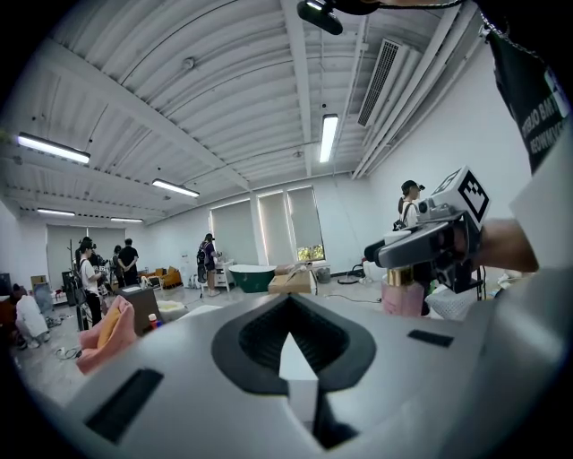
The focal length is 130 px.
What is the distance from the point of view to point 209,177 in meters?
2.886

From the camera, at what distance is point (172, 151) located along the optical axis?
5.512 feet

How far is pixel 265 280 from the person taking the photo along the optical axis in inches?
121.27

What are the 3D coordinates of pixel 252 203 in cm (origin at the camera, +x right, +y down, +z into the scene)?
(-105.5, -76.1, 396.0)

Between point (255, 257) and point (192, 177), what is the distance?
2.735m

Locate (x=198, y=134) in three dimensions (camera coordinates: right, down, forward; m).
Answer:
(-1.331, -1.417, 1.567)

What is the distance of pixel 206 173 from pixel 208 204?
7.218ft

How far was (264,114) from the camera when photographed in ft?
4.945

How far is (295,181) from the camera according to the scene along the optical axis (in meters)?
3.816

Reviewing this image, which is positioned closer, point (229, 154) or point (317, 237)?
point (229, 154)

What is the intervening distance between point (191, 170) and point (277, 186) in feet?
7.586

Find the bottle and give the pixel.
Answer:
(403, 292)

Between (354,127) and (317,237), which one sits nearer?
(354,127)

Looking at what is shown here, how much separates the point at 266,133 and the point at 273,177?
1.678 metres

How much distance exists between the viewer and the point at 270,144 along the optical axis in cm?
222.6

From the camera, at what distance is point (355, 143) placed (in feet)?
7.768

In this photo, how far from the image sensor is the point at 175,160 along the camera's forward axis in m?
1.919

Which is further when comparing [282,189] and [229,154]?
[282,189]
